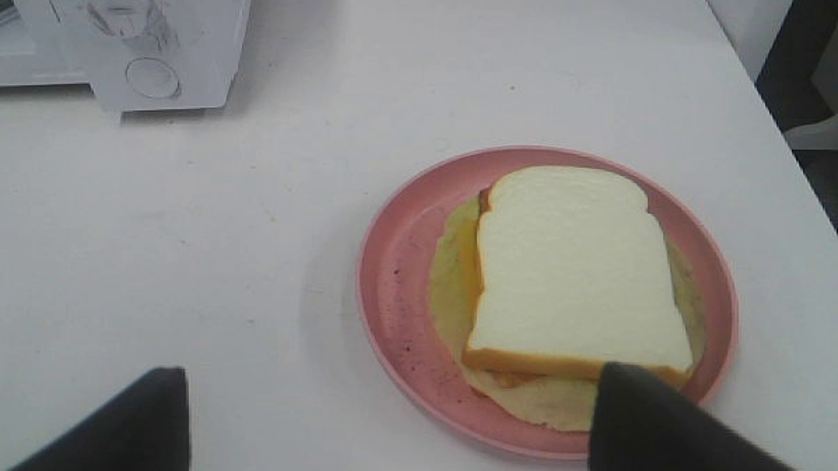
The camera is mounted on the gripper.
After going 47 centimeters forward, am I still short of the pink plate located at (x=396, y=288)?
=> No.
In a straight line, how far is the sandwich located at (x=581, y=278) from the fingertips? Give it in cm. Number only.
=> 26.2
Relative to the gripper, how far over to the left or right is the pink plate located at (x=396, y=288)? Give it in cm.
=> right by 1.0
